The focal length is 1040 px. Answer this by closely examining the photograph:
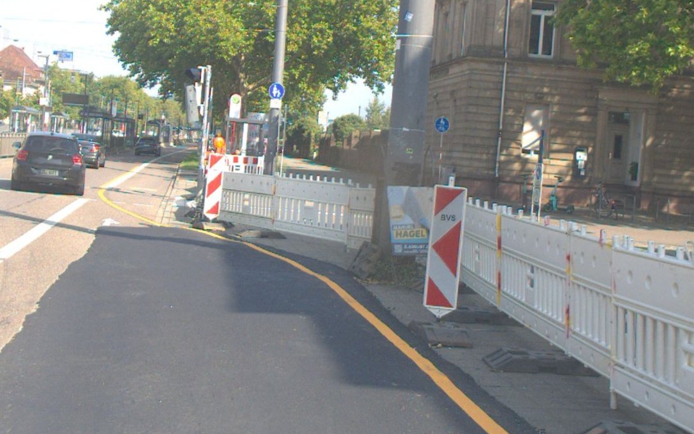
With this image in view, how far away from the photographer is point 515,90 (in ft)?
137

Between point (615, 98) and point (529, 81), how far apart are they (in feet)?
11.6

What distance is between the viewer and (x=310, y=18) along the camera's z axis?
5873 cm

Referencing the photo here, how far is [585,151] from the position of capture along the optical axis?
4227 cm

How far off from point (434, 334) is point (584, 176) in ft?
114

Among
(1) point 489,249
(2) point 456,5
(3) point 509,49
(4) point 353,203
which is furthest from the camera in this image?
(2) point 456,5

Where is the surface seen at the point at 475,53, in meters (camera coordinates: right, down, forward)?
(5.06, -6.18, 41.29)

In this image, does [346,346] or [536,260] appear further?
[536,260]

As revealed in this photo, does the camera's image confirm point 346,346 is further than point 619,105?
No

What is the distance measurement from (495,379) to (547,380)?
0.40 metres

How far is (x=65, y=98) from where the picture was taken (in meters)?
66.0

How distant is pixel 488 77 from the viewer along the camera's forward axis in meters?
41.6

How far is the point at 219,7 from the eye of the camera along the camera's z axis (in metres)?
53.5

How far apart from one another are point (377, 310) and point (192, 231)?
8009 mm

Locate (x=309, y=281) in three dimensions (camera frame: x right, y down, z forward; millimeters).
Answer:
(-408, 665, 11274)

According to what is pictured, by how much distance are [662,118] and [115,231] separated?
30262 millimetres

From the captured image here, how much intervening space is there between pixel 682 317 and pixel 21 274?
797 cm

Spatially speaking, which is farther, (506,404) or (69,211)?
(69,211)

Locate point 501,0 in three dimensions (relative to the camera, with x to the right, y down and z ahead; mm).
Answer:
(6155, -8229, 41525)

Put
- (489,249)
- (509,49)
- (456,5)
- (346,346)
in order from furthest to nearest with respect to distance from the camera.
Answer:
(456,5), (509,49), (489,249), (346,346)

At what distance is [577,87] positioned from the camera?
42.1 metres

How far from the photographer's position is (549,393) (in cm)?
737

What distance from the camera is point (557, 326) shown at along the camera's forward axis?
28.6 ft
